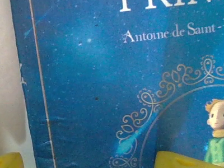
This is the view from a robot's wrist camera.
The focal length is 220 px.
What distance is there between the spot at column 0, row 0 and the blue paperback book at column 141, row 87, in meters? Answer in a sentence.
The 3D distance between the spot at column 0, row 0 and the blue paperback book at column 141, row 87 comes to 0.068 m.
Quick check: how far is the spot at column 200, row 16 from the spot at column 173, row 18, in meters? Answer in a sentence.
In the real scene, the spot at column 200, row 16 and the spot at column 173, row 18 are separated by 0.012 m, point to point.
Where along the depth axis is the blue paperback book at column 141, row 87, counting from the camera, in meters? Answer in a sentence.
The camera sees the blue paperback book at column 141, row 87 at a depth of 0.094 m.
